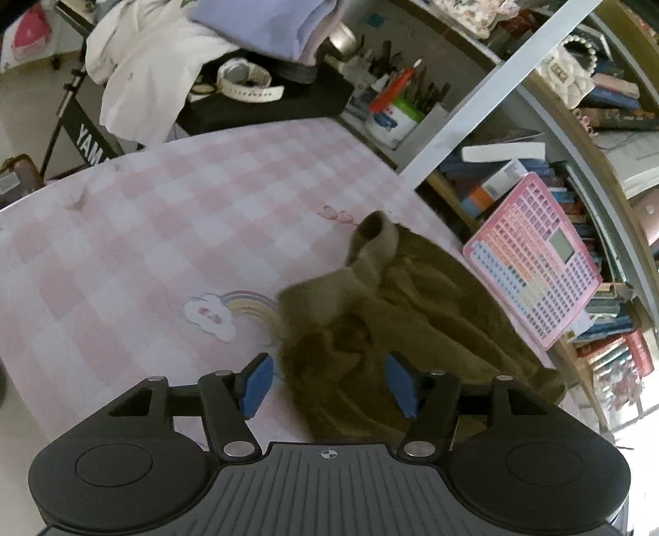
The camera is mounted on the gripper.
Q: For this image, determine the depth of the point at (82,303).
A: about 14.4 cm
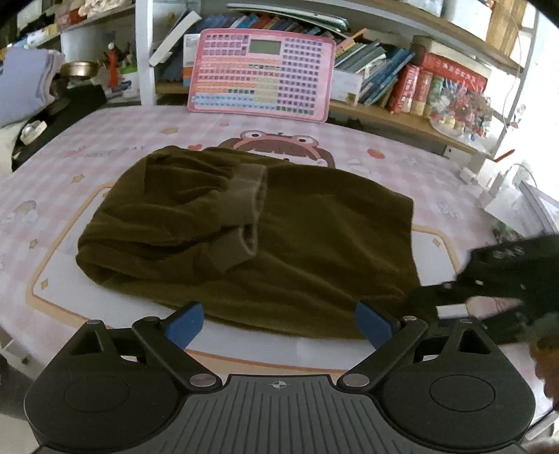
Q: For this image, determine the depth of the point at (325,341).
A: about 20.6 cm
